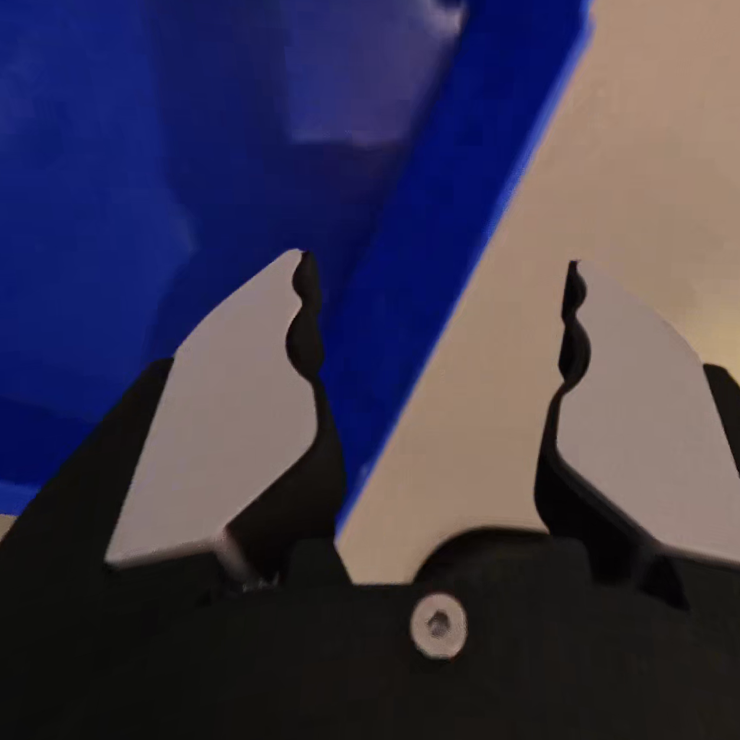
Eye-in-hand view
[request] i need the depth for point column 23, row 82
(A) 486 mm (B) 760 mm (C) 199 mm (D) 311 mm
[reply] C
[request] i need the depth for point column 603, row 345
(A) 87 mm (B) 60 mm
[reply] A
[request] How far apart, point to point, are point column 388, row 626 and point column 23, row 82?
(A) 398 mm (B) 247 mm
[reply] B
